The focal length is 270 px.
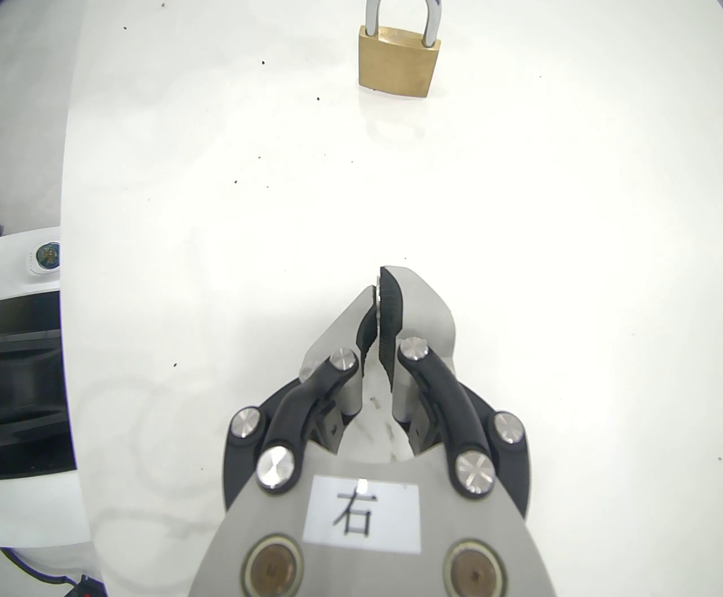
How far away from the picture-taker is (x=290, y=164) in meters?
0.153

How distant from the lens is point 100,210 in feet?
0.482

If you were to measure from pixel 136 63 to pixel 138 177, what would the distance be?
9.2cm

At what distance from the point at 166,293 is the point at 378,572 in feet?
0.506

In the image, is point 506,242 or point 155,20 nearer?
point 506,242

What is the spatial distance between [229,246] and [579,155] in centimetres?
21.1

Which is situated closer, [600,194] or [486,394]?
[486,394]

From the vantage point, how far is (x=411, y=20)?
17.2 centimetres

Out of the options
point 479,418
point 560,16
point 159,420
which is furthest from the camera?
point 560,16

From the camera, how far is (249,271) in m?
0.142

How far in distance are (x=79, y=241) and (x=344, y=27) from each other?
21.3cm

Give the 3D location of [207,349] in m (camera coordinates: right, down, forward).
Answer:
(-0.084, 0.033, 0.135)

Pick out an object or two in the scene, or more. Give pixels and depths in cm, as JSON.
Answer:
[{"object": "padlock", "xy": [399, 62], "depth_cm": 14.5}]

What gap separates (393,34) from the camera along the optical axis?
136 millimetres

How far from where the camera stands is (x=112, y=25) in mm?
171

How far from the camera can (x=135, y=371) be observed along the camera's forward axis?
133 mm

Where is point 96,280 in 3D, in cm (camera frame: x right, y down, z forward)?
(-15.5, -0.3, 14.0)

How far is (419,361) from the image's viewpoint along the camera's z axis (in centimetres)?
8.0
